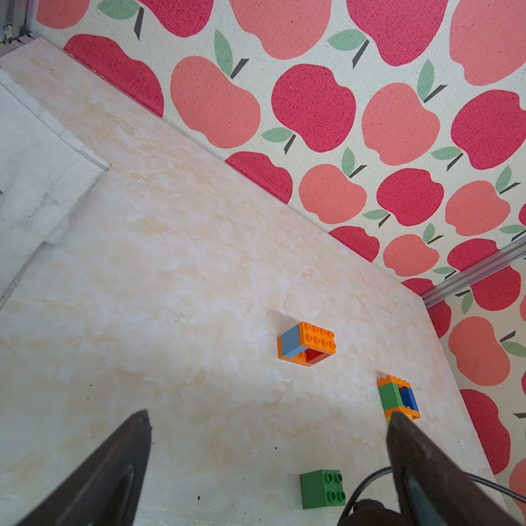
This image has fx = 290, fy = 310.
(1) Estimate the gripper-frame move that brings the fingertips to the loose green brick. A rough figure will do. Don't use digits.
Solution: Right by two inches, down by eleven inches, forward by five inches
